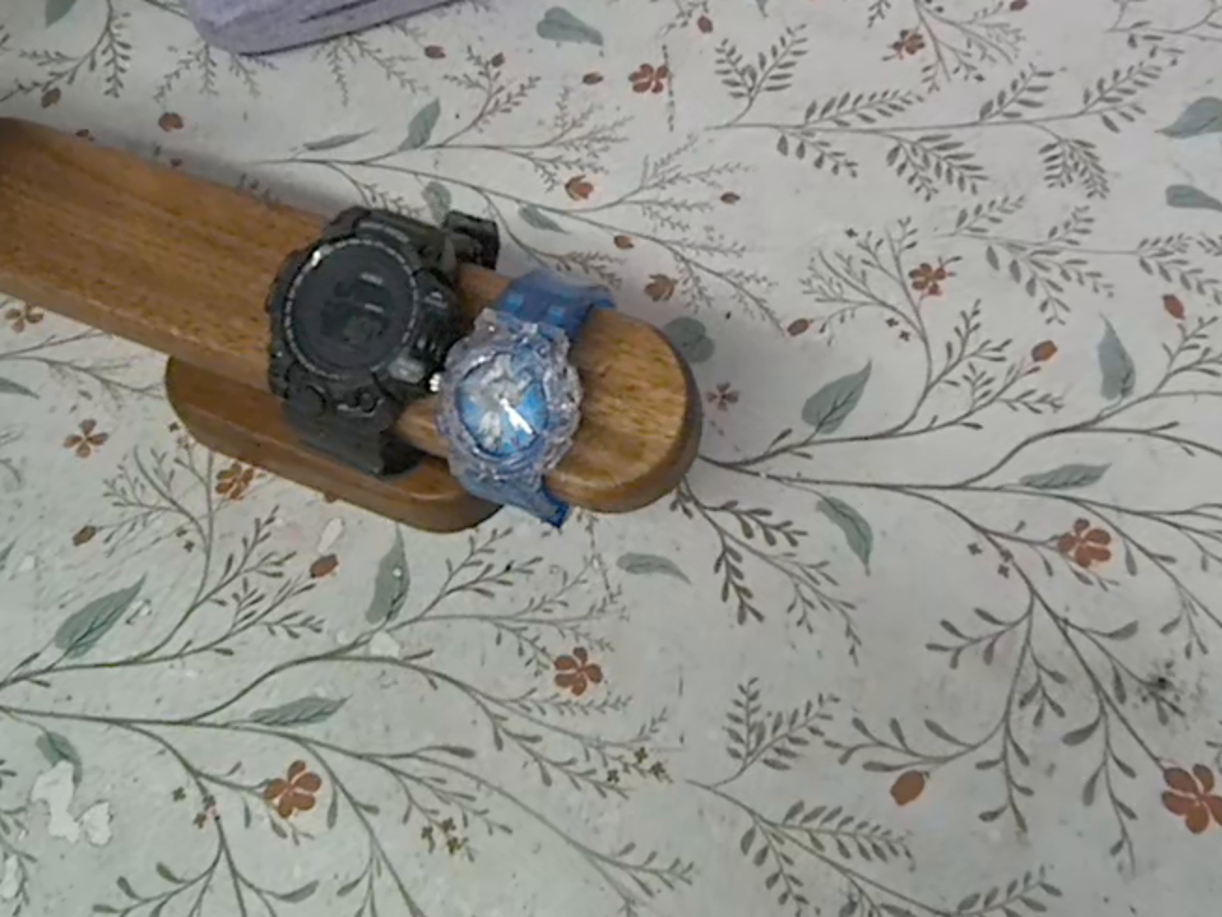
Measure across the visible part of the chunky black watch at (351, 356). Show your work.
Physical size ≈ 6.5 cm
Endpoints: (316, 449), (406, 217)
Size in the image = √((406 - 316)² + (449 - 217)²) = 249 px
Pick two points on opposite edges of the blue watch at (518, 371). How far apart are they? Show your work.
Physical size ≈ 5.9 cm
Endpoints: (493, 499), (539, 271)
Size in the image = √((539 - 493)² + (499 - 271)²) = 233 px
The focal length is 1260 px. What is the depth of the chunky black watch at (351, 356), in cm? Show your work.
Depth = focal length · physical size / size in the image = 1260 · 6.5 / 249 = 32.9 cm
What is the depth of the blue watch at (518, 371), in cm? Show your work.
Depth = focal length · physical size / size in the image = 1260 · 5.9 / 233 = 31.9 cm
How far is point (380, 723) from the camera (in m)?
0.38
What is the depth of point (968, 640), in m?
0.38
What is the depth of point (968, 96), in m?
0.50
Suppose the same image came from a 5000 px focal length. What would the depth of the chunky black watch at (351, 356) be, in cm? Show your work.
Depth = focal length · physical size / size in the image = 5000 · 6.5 / 249 = 130.5 cm
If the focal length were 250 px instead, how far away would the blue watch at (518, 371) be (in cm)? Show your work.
Depth = focal length · physical size / size in the image = 250 · 5.9 / 233 = 6.3 cm
